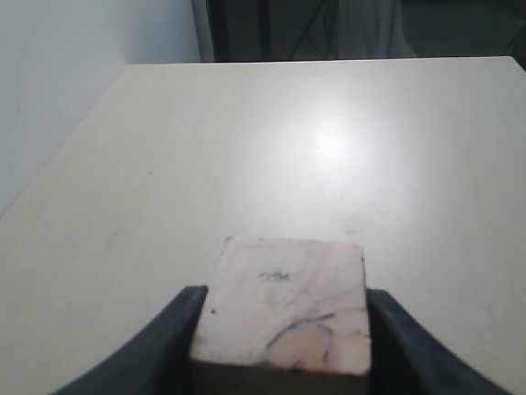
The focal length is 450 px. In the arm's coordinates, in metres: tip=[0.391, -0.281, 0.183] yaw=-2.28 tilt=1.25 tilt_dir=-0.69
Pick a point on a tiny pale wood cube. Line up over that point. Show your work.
Tiny pale wood cube: pixel (280, 350)
Spot straight below the gripper: (290, 321)
Gap right in the picture: about -0.001 m
Gap up in the picture: about -0.018 m
Picture right, in the arm's axes = (cos(yaw), sin(yaw)) = (cos(-2.28), sin(-2.28)) = (-0.651, -0.759)
Picture up, in the arm's axes = (-sin(yaw), cos(yaw)) = (0.759, -0.651)
Move = gap right * picture right + gap up * picture up = -0.001 * (-0.651, -0.759) + (-0.018) * (0.759, -0.651) = (-0.013, 0.012) m
Target = tip + move = (0.391, -0.281) + (-0.013, 0.012) = (0.378, -0.269) m
Distance to move = sqrt((-0.013)^2 + 0.012^2) = 0.018 m
Lined up to begin with (within 0.02 m)? 0.018 < 0.02, so yes
